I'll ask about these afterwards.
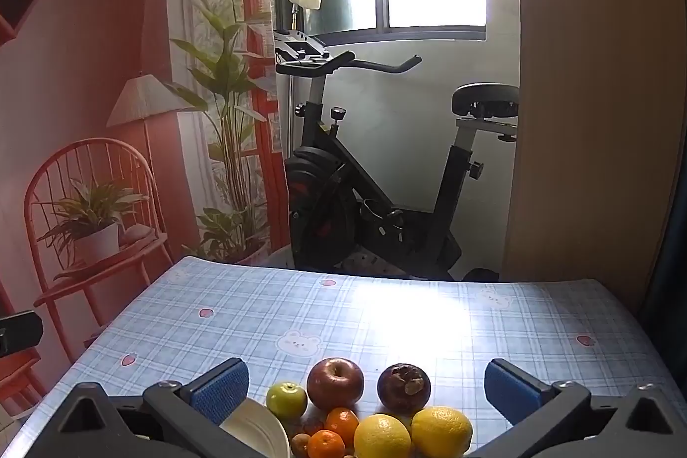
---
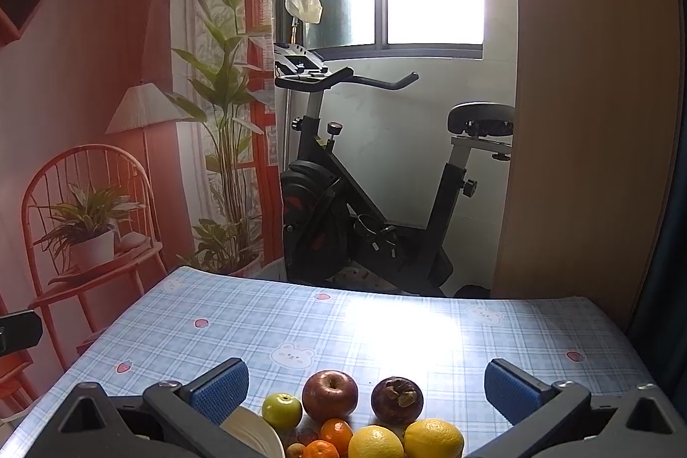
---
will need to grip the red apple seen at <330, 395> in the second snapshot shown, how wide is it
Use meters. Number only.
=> 0.062
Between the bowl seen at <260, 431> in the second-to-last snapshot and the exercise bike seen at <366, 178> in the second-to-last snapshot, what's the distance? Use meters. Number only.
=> 1.027
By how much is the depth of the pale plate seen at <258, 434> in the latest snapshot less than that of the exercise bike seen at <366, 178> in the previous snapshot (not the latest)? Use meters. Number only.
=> 0.885
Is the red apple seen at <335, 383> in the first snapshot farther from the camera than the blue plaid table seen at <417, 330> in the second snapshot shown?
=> no
